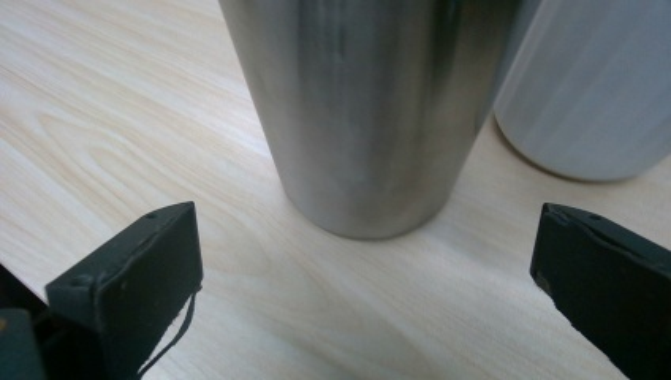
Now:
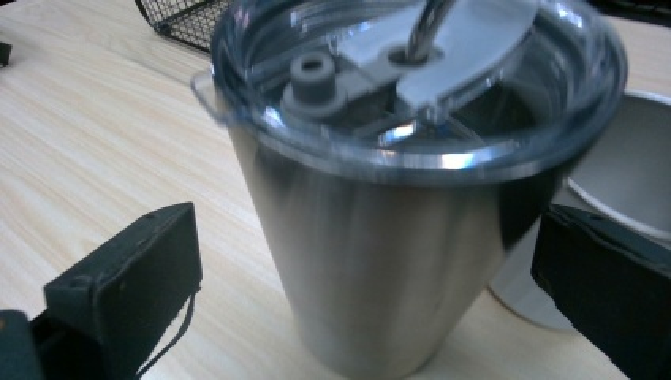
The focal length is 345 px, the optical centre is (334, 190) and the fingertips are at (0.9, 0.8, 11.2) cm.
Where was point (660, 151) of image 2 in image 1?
out of view
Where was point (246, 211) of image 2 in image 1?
[236, 84]
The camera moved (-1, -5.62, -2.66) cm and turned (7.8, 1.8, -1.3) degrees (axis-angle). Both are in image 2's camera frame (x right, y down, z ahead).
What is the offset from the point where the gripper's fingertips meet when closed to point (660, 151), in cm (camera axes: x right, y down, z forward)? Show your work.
In image 1: out of view, so can't triangulate
Estimated depth ≈ 16.7 cm
Right of the camera ≈ 16.0 cm
Down from the camera ≈ -1.9 cm
From the fingertips = (right, down, depth) - fingertips = (16.0, -1.9, 16.7) - (0.9, 0.8, 11.2) = (15.1, -2.7, 5.5) cm
Between the fingers? no
